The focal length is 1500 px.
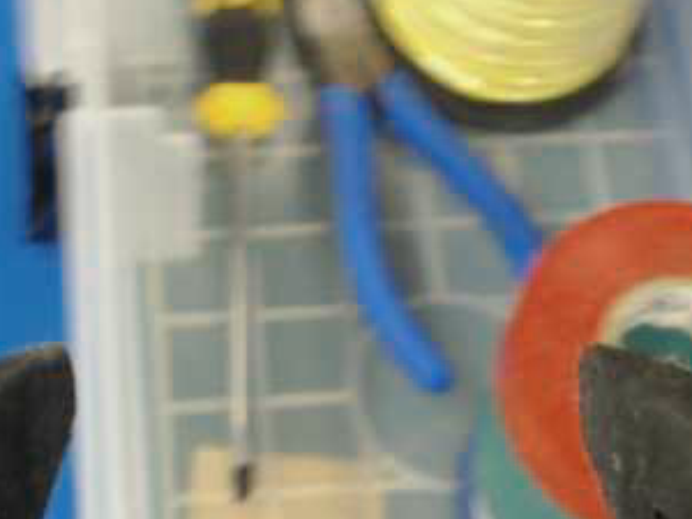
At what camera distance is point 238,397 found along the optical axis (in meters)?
0.38

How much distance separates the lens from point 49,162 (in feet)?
1.28

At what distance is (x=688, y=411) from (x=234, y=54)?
289mm

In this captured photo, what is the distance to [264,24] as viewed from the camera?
0.41m

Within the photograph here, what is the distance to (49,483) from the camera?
156 mm

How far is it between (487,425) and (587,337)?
0.04m

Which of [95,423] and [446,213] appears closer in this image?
[95,423]

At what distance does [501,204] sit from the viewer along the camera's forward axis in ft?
1.30

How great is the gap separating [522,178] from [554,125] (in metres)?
0.02

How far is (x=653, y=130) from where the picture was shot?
0.42m

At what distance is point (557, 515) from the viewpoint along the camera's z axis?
31.2 centimetres

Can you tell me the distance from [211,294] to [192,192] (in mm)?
37

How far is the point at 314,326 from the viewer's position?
0.39 metres

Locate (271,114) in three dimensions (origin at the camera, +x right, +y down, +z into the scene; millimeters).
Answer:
(-20, -39, 402)

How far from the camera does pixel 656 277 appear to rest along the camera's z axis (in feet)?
1.04

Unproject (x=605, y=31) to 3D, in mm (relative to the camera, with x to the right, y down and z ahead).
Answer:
(68, -59, 394)

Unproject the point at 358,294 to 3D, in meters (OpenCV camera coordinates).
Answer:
(0.003, 0.009, 0.386)

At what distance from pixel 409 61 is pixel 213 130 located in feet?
0.19

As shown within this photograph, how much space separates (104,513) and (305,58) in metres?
0.17
